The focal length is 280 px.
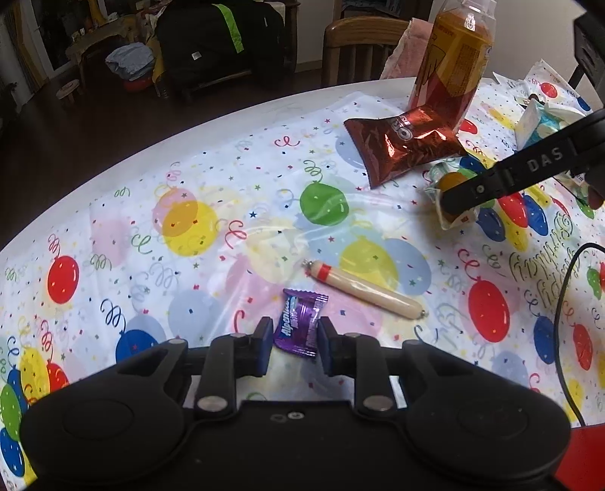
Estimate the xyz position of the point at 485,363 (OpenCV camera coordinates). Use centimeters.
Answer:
(14.0, 7.9, 16.4)

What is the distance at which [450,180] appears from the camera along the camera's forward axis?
190 mm

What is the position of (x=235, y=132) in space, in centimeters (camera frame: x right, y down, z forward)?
(-6.3, -12.9, 26.6)

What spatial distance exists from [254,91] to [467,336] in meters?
1.798

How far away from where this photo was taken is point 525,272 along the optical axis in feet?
0.653

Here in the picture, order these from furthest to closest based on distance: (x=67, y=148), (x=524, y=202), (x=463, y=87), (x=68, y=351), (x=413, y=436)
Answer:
(x=67, y=148) > (x=524, y=202) > (x=463, y=87) > (x=68, y=351) > (x=413, y=436)

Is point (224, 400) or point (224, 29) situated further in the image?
point (224, 29)

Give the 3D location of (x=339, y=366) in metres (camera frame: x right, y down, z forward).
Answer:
(0.017, 0.042, 0.103)

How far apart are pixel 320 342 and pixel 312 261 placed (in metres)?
0.069

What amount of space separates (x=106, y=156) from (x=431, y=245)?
172.1 cm

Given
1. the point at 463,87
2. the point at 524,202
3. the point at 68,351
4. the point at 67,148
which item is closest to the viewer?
the point at 68,351

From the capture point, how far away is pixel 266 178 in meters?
0.234

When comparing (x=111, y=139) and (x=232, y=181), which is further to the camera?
(x=111, y=139)

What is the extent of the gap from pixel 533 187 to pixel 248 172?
32.5cm

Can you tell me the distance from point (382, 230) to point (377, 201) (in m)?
0.029

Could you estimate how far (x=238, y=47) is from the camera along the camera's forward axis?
4.078 feet

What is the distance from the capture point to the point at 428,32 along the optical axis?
1.652 ft

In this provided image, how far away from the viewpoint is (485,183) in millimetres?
142

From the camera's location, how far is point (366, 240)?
0.208 meters

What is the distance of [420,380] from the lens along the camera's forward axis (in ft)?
0.227

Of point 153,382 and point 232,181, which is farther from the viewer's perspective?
point 232,181

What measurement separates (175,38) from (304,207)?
4.931ft

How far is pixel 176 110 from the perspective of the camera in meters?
1.456
